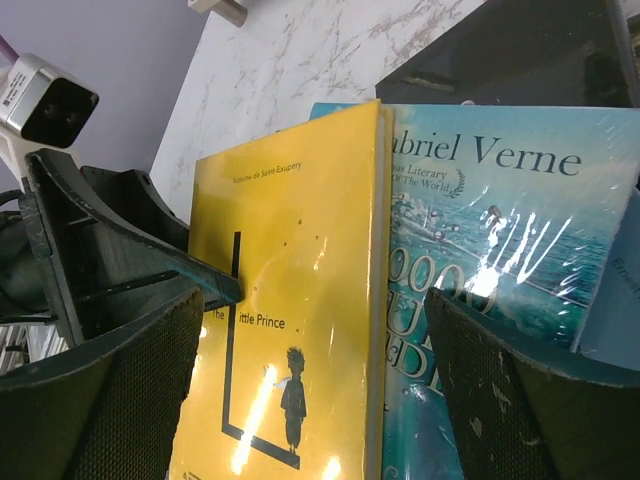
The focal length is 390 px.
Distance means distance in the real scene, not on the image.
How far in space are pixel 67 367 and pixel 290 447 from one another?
0.118 metres

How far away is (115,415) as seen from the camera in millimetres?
84

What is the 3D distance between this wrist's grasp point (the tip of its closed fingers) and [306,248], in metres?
0.037

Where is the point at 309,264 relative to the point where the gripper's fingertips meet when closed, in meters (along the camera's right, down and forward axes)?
(-0.002, -0.010, 0.029)

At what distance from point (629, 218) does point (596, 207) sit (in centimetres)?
4.4

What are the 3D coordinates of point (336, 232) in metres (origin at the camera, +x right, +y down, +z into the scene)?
(0.008, -0.004, 0.170)

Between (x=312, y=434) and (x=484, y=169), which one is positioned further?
(x=312, y=434)

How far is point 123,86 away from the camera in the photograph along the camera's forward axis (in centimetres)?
62.8

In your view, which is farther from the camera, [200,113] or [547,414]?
[200,113]

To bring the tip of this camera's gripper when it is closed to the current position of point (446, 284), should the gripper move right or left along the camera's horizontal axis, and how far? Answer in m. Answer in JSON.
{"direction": "right", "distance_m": 0.049}

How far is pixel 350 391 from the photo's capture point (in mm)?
156

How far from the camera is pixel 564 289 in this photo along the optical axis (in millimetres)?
123

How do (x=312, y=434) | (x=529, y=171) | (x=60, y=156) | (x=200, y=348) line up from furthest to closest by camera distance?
(x=200, y=348) → (x=60, y=156) → (x=312, y=434) → (x=529, y=171)

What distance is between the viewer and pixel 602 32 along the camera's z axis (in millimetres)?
181

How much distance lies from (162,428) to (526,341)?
9.8cm

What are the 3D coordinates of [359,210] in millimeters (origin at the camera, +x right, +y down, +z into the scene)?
(17, -13, 164)

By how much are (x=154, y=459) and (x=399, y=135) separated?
0.145 meters

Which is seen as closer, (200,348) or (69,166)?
(69,166)

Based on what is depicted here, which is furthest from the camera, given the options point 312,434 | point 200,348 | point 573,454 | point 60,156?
point 200,348

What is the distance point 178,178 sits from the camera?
563 mm

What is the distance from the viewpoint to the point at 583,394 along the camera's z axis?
0.197 feet

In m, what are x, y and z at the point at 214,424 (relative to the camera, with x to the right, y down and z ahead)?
(-0.055, 0.097, 0.205)

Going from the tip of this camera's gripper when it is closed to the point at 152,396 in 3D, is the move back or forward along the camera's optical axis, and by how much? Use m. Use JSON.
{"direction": "back", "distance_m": 0.047}

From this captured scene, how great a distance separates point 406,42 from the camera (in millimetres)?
314

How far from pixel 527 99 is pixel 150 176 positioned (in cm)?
57.6

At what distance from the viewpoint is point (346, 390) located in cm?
15.7

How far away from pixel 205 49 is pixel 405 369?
0.569m
